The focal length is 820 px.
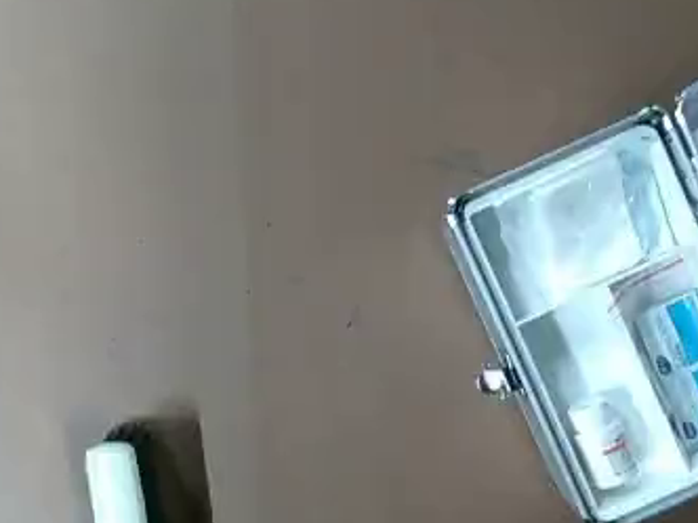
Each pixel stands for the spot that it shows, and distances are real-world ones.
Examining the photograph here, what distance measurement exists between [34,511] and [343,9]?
477mm

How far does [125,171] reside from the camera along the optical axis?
0.677 metres

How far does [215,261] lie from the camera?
2.188 feet

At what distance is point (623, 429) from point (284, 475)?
0.895ft

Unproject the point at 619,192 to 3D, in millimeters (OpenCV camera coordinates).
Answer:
(180, -46, 539)

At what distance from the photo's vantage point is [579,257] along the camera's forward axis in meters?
0.543

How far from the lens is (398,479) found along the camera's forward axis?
2.119ft

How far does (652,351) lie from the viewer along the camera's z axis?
54.4 centimetres

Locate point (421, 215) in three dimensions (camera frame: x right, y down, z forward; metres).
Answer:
(0.059, -0.036, 0.656)

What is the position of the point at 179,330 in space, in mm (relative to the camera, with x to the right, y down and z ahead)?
(-136, 57, 666)

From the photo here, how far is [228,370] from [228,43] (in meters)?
0.262

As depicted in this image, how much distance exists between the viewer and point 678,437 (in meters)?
0.535

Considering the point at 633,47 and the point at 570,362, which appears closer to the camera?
the point at 570,362

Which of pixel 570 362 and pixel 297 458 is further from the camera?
pixel 297 458

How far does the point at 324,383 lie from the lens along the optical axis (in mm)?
655

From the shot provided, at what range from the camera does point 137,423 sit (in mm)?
664

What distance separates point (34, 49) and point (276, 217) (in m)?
0.236

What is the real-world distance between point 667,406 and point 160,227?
1.351 ft

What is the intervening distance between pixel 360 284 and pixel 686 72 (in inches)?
12.22

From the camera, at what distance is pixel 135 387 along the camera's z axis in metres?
0.666

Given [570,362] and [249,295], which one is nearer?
[570,362]
